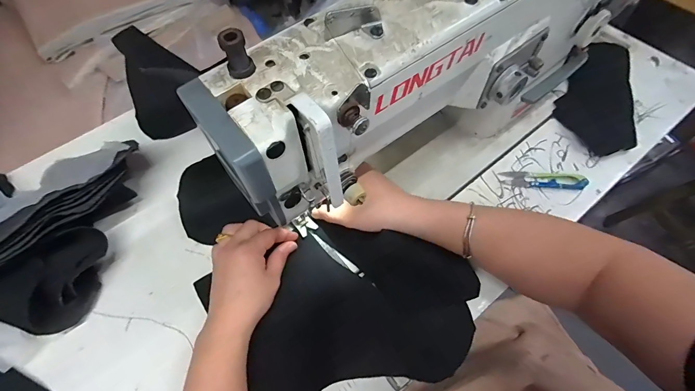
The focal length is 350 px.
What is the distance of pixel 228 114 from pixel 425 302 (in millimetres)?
262

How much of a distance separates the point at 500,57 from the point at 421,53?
0.356 ft

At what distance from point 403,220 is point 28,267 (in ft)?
1.27

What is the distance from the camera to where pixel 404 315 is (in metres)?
0.35

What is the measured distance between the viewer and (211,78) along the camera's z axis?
23.4cm

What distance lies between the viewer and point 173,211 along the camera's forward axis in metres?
0.44

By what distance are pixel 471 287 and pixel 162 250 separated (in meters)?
0.36

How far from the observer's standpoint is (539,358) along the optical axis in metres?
0.44

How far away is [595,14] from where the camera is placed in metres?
0.36

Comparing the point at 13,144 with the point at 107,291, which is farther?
the point at 13,144

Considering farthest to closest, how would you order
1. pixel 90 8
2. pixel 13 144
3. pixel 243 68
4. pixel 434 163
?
pixel 90 8, pixel 13 144, pixel 434 163, pixel 243 68

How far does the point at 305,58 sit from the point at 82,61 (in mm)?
1370

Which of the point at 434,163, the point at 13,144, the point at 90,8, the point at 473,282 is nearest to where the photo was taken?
the point at 473,282

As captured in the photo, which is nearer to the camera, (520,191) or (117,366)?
(117,366)

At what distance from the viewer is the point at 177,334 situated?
37.2cm

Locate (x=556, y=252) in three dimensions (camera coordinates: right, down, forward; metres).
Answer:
(0.200, 0.055, 0.332)

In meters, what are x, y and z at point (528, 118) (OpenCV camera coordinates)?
(0.256, -0.109, 0.492)

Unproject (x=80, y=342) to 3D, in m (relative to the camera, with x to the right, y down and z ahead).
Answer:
(-0.284, 0.156, 0.370)

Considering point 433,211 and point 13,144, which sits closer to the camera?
point 433,211

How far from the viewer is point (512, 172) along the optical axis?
452mm

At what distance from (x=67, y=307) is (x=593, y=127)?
73.0 centimetres

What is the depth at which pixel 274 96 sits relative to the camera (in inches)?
8.75

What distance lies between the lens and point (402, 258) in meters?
0.37
